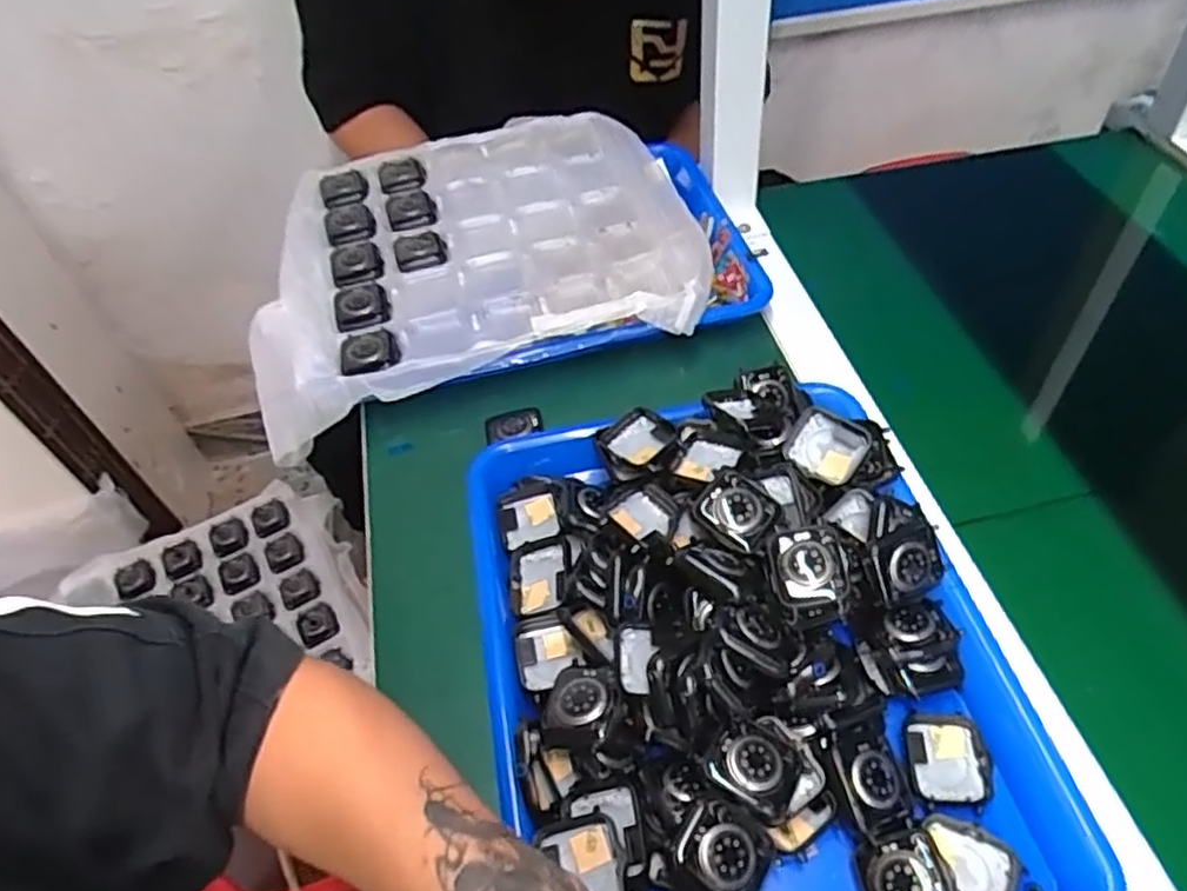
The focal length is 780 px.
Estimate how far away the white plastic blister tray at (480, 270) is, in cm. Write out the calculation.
Edges: (250, 355), (687, 206)
Actual size ~ 36.1 cm
Apparent size = sqrt((687 - 250)**2 + (355 - 206)**2) = 462 px
Distance = focal length * actual size / apparent size = 780 * 36.1 / 462 = 60.9 cm
